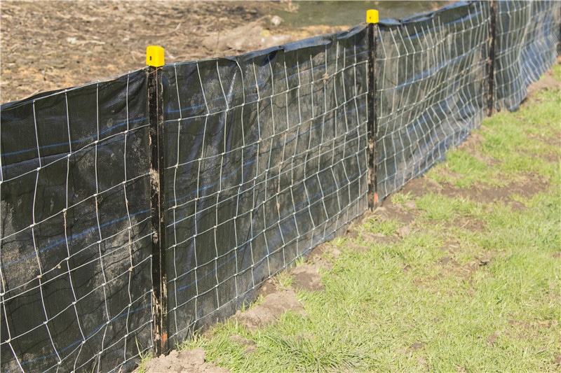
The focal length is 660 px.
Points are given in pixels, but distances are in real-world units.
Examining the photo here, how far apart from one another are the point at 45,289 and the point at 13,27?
7.13m

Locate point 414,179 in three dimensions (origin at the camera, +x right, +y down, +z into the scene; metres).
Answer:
(1.42, -0.07, 6.99)

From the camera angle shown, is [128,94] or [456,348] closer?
[128,94]

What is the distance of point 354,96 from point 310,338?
7.60 ft

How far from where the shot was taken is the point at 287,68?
4801 millimetres

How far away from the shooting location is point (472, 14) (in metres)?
7.81

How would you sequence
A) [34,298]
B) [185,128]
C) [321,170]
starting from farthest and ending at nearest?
[321,170]
[185,128]
[34,298]

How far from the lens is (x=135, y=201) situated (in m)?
3.76

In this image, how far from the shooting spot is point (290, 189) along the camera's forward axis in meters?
5.08

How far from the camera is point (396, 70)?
6344 mm

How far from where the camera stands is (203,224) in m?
4.25

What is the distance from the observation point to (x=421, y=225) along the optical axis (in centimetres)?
606

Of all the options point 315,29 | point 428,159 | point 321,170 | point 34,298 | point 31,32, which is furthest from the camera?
point 315,29

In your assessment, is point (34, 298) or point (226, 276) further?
point (226, 276)

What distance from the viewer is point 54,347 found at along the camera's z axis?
3410 millimetres

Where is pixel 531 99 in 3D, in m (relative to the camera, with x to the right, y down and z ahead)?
(3.76, -1.31, 9.85)

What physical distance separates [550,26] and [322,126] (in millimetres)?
7601

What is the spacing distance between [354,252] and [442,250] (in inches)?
30.7

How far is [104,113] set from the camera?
3.45 metres

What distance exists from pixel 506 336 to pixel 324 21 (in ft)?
27.7

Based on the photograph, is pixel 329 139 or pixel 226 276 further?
pixel 329 139

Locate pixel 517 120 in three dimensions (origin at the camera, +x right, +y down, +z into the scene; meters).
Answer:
(3.22, -0.90, 8.94)

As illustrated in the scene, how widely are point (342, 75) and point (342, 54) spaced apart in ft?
0.59
